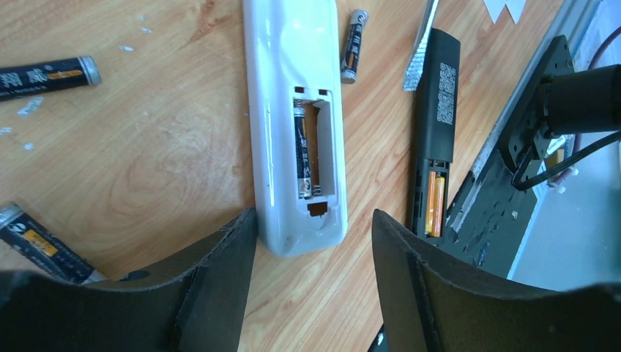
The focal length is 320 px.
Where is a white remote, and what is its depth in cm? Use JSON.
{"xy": [282, 88], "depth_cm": 13.9}
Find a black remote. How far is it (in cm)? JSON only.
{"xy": [438, 95], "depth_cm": 21.6}
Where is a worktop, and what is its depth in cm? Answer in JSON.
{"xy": [161, 147], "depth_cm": 12.9}
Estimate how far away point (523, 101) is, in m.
0.315
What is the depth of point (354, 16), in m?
0.183
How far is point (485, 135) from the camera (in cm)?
28.6
